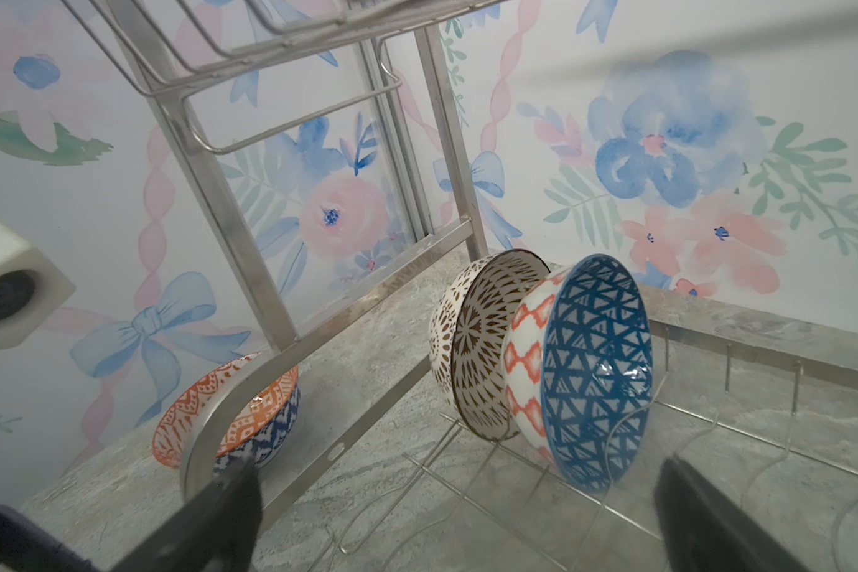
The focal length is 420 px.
For the fingertips to be even with the brown lattice bowl at pixel 488,348, the arm must advance 140 mm.
From the fingertips, the distance to the orange-red diamond bowl at pixel 524,363 comes to 114 mm.
For the fingertips to be even with the blue triangle bowl at pixel 595,369, the arm must advance 153 mm.
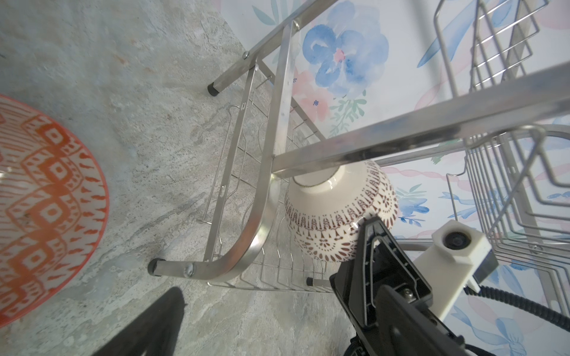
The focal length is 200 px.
For the fingertips to be even with the white lattice bowl at pixel 333,216, the arm must advance 72 mm.
From the fingertips, the distance to the orange-red bowl at pixel 46,200 comes to 177 mm.
